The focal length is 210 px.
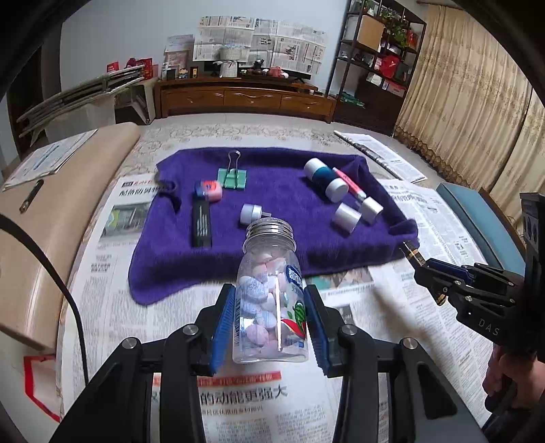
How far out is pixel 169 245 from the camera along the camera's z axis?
0.183m

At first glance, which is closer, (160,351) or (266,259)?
(160,351)

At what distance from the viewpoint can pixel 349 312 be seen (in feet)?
0.649

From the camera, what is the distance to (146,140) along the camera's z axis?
15.60 inches

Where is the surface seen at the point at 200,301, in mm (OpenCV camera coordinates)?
(-65, 61, 185)

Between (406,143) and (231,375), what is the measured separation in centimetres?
308.8

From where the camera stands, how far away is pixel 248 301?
93mm

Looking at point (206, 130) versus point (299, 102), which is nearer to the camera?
point (206, 130)

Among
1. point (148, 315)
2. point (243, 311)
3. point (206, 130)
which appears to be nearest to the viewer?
point (243, 311)

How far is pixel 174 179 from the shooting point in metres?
0.251

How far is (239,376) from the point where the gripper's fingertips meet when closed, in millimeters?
86

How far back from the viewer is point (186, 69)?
140.7 centimetres

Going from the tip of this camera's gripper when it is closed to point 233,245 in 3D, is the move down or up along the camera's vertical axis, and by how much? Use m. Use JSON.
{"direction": "up", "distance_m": 0.026}

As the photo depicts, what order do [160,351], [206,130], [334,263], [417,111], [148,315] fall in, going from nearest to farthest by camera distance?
[160,351] < [148,315] < [334,263] < [206,130] < [417,111]

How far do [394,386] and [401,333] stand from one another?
17.8 centimetres

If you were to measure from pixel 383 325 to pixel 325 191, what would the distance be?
0.203m

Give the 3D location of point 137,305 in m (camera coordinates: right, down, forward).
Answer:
(-0.129, 0.067, 0.168)

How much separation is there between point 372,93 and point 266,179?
8.483ft

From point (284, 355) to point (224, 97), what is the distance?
6.917ft

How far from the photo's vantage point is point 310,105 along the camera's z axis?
1835 mm

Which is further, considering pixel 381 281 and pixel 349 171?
pixel 349 171

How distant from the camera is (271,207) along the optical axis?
279 mm

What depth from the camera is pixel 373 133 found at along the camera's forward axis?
218.6 cm

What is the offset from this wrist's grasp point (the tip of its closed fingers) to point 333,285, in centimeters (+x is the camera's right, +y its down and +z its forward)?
(7.1, 1.8, 8.8)

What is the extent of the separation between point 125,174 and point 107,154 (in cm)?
6.2

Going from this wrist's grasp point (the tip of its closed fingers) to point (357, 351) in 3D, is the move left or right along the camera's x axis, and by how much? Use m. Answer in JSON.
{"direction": "right", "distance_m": 0.033}

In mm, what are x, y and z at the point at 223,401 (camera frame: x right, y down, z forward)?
(-37, 133, 129)
